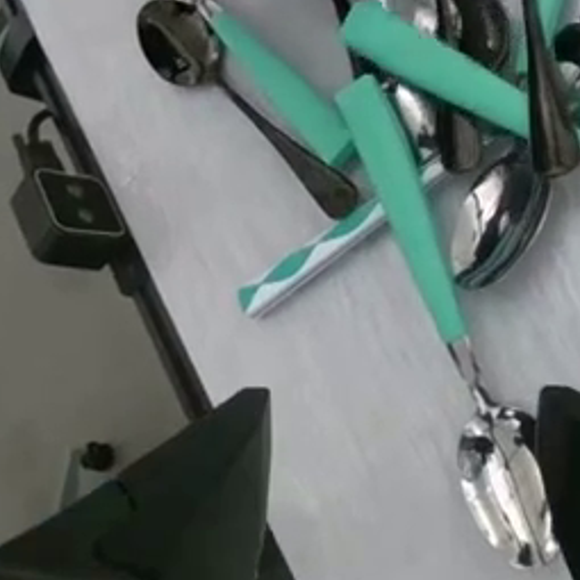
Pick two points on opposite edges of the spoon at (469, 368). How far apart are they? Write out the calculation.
Physical span ≈ 18.9 cm
Edge pixels: (379, 86), (533, 565)
Apparent span = √((533 − 379)² + (565 − 86)²) = 503 px
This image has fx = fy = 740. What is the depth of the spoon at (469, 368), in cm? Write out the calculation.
Depth = focal length × physical span ÷ apparent span = 740 × 18.9 ÷ 503 = 27.8 cm
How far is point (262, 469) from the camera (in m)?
0.10
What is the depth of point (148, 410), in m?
1.53
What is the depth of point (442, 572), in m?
0.29
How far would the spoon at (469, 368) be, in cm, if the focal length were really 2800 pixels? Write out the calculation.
Depth = focal length × physical span ÷ apparent span = 2800 × 18.9 ÷ 503 = 105.2 cm
